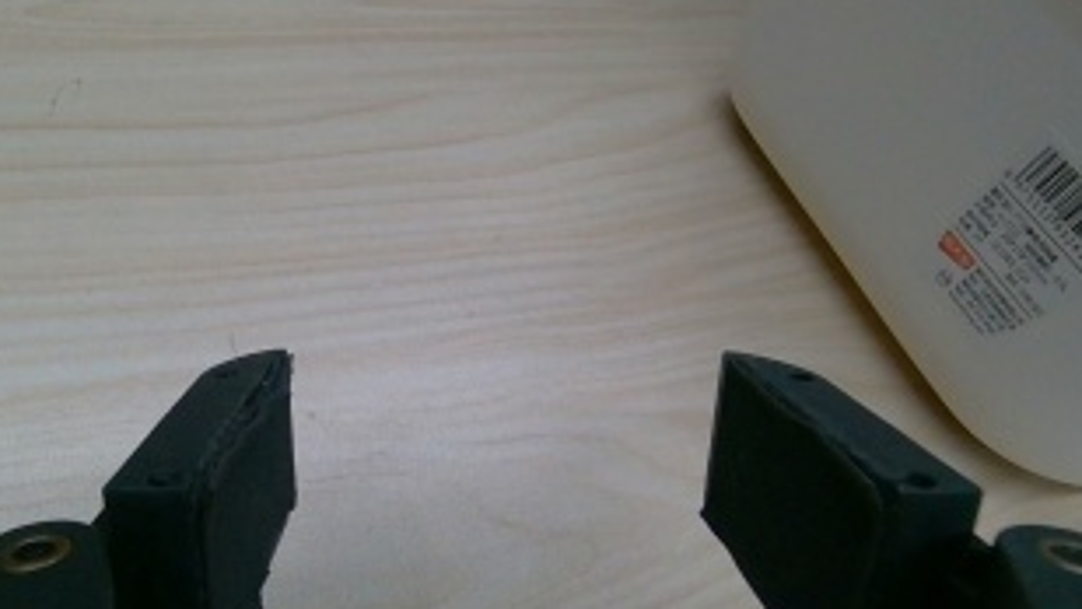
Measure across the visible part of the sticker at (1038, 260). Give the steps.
Real span ≈ 2.7 cm
Edge pixels: (982, 199), (1074, 299)
Span in pixels = √((1074 - 982)² + (299 - 199)²) = 136 px
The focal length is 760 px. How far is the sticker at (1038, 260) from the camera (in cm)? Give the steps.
Depth = focal length × real span / span in pixels = 760 × 2.7 / 136 = 15.1 cm
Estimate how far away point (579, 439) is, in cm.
16.9
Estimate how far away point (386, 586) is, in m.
0.144
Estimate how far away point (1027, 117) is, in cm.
15.0
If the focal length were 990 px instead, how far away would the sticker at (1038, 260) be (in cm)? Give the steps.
Depth = focal length × real span / span in pixels = 990 × 2.7 / 136 = 19.7 cm
